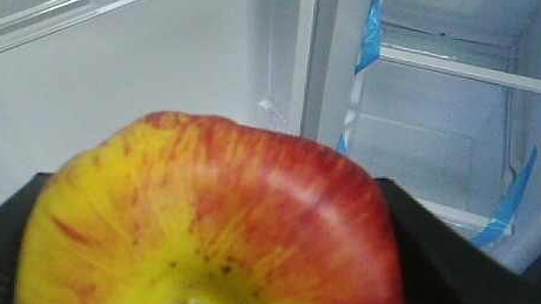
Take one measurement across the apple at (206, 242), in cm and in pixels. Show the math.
True size ≈ 5.8 cm
Opposite edges: (22, 242), (394, 242)
Apparent size = 394 − 22 = 372 px
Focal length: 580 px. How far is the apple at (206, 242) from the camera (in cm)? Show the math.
Distance = focal length × true size ÷ apparent size = 580 × 5.8 ÷ 372 = 9.0 cm
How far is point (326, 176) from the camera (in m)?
0.092
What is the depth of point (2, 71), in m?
0.422
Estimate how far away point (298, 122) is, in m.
0.664
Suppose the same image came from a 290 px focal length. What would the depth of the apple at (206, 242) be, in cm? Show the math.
Distance = focal length × true size ÷ apparent size = 290 × 5.8 ÷ 372 = 4.5 cm
